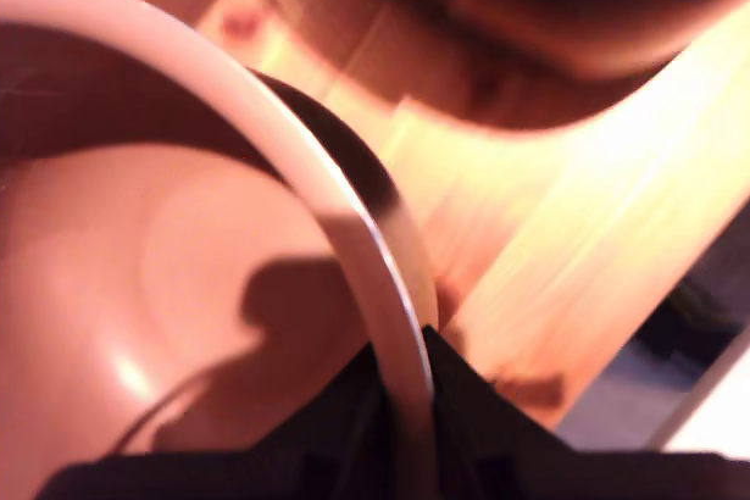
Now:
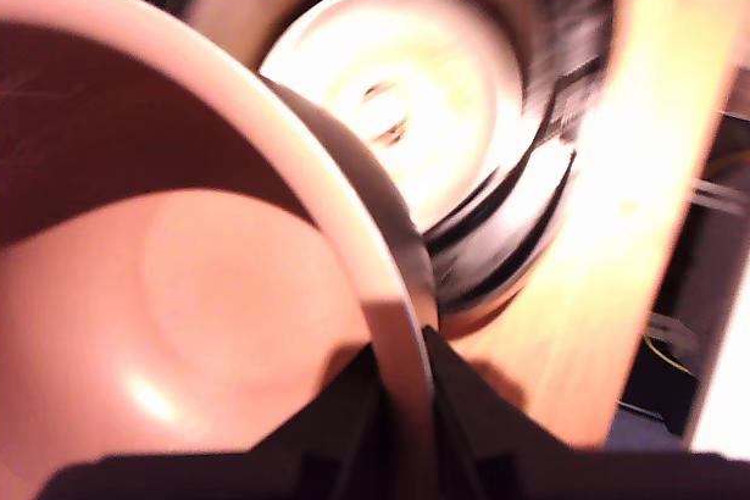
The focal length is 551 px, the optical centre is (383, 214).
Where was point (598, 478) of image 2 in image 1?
on the gripper
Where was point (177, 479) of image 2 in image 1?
on the gripper
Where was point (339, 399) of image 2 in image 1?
on the gripper
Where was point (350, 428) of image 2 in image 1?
on the gripper
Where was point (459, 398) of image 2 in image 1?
on the gripper
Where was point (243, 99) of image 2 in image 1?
moved
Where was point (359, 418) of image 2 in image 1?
on the gripper
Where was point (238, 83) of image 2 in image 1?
moved
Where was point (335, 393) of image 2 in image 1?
on the gripper
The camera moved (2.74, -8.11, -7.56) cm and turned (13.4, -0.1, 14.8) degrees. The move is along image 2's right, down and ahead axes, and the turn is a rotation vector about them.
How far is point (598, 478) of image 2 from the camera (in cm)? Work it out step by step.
Same point in image 1: it moves with the camera, so can't triangulate
Estimated depth ≈ 5.4 cm
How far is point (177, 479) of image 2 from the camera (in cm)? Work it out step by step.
Same point in image 1: it moves with the camera, so can't triangulate
Estimated depth ≈ 5.6 cm
